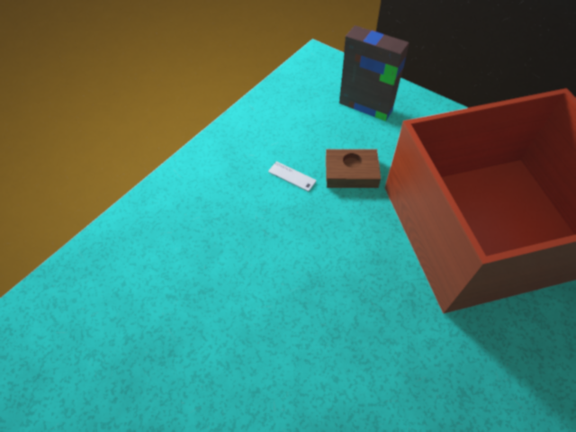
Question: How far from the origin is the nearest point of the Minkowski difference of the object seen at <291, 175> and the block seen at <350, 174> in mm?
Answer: 15

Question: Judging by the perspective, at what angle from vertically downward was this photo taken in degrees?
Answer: 33

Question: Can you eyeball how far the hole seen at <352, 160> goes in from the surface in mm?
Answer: 11

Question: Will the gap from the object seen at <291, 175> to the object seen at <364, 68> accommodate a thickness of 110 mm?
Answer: Yes

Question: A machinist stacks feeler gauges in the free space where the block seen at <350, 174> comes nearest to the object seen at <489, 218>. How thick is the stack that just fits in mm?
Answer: 9

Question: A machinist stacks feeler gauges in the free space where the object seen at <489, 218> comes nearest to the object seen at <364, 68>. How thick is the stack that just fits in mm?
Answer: 124

